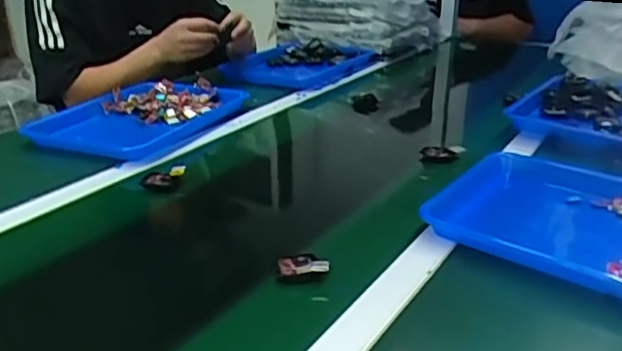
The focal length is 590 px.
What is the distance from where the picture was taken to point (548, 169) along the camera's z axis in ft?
2.503

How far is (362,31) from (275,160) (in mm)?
1043

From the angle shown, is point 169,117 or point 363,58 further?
point 363,58

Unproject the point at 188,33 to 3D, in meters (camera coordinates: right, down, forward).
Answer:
(-0.231, -0.268, 1.107)

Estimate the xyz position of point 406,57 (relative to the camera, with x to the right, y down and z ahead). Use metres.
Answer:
(0.225, -0.279, 1.393)

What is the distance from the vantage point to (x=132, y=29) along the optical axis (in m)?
1.321

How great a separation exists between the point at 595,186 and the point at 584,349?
0.287 m

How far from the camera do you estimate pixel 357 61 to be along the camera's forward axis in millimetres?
1354

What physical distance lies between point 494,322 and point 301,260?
19.1 cm

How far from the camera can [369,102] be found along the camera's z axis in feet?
3.545

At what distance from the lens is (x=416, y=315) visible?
0.519 m

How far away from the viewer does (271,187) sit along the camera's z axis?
2.517 meters

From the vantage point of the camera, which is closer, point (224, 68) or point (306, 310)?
point (306, 310)

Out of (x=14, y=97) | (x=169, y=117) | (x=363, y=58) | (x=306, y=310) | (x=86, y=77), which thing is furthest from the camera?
(x=14, y=97)

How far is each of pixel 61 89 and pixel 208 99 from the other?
14.26 inches

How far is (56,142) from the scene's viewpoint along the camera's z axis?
0.886 metres

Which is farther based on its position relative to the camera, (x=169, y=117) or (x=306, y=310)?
(x=169, y=117)

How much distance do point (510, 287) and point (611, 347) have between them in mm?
108

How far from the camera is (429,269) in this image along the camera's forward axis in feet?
1.921

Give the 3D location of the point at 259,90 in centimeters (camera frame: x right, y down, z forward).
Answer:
(-10.6, -17.6, 121.3)

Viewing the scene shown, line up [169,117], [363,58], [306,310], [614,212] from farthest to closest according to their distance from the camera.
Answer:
1. [363,58]
2. [169,117]
3. [614,212]
4. [306,310]

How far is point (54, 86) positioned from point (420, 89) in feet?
2.897

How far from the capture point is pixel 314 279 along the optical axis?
0.576 metres
